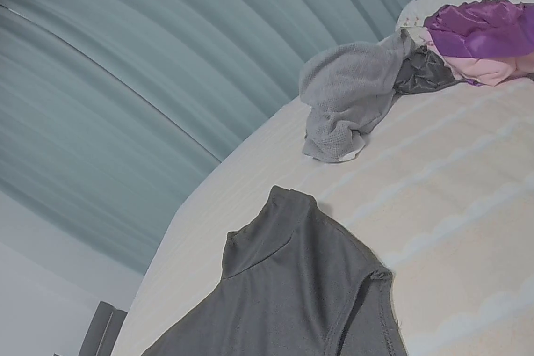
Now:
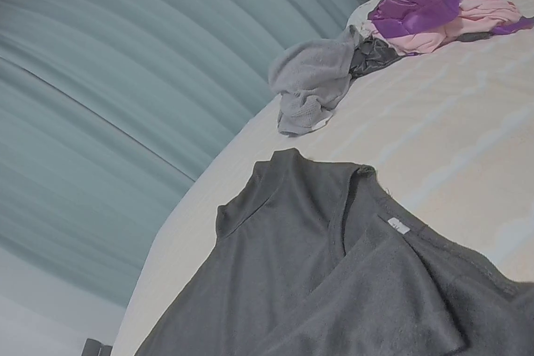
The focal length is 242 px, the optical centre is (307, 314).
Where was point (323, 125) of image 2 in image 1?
[352, 159]
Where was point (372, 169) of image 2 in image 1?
[389, 275]
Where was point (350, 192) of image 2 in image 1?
[358, 299]
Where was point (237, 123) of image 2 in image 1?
[272, 106]
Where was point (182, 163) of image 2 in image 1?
[208, 141]
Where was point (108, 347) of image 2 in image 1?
[121, 312]
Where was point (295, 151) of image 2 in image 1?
[311, 201]
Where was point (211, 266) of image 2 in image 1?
[213, 306]
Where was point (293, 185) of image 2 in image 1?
[301, 254]
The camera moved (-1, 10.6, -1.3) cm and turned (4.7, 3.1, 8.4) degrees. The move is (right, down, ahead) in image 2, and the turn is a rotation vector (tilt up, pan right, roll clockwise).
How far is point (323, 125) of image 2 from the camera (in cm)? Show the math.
In image 1: (352, 159)
Lens distortion: too large to triangulate
Depth ≈ 32.4 cm
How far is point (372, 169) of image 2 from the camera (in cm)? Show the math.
In image 1: (389, 275)
Lens distortion: too large to triangulate
Depth ≈ 19.5 cm
